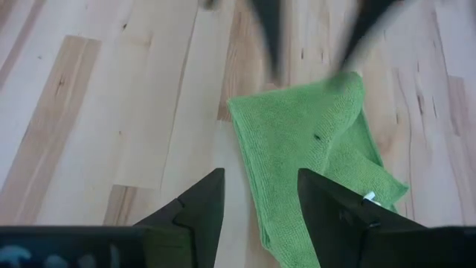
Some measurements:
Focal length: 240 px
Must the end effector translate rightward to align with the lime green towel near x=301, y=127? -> Yes
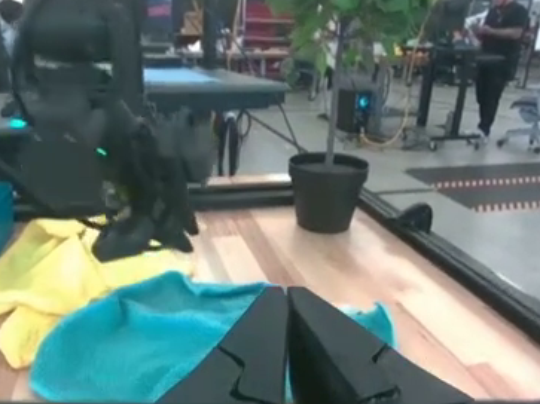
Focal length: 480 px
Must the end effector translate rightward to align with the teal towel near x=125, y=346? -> No
